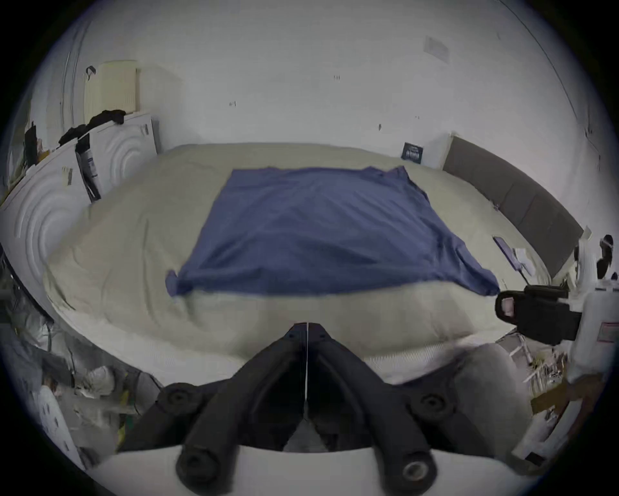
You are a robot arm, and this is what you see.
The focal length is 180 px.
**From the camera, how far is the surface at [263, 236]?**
12.5in

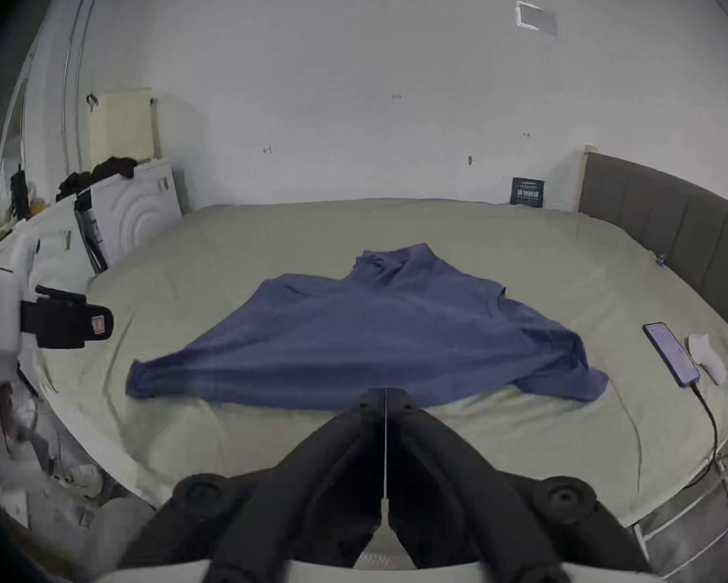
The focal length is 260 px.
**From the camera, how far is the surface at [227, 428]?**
10.2in

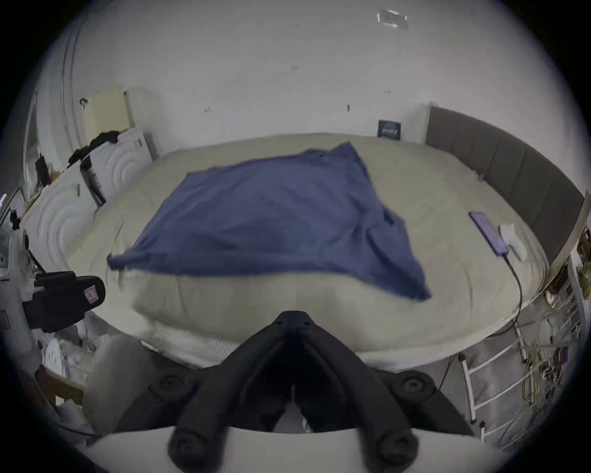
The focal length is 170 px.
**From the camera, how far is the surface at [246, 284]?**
9.5in

